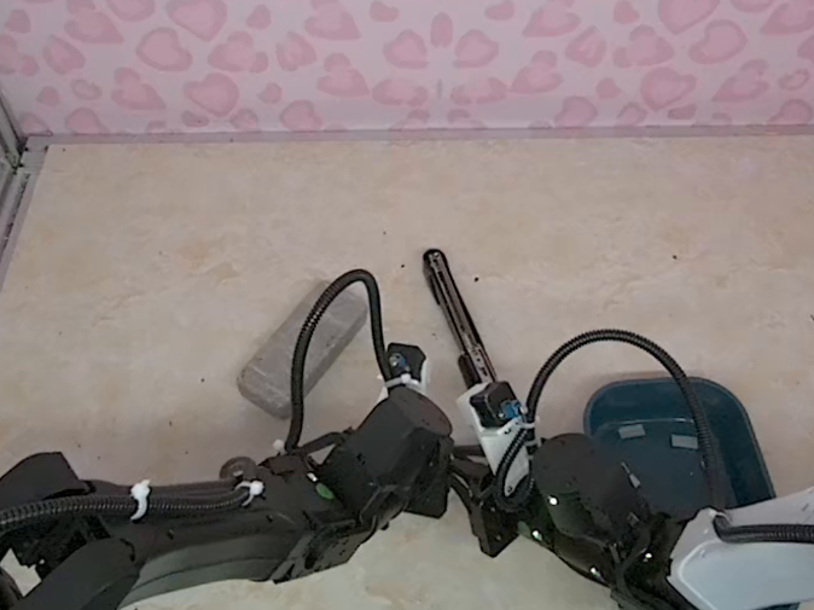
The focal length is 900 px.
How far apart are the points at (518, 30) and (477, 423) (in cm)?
55.8
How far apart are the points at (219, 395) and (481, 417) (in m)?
0.341
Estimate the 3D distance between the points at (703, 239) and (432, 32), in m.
0.428
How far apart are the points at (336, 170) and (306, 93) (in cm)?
11.4
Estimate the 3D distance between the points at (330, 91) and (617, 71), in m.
0.383
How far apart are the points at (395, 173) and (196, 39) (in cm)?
30.8
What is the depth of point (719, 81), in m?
1.213
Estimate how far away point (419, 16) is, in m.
1.126
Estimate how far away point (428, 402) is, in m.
0.732
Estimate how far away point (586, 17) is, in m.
1.132
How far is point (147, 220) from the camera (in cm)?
115.0
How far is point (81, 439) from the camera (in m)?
0.958
